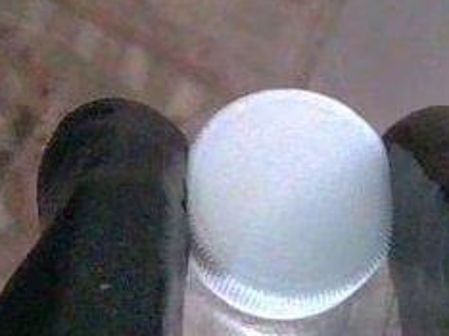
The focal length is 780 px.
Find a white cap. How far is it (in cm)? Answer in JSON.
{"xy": [288, 171], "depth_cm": 9.6}
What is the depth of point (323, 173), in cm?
9.7
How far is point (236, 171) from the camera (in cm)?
9.6
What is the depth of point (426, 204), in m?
0.082
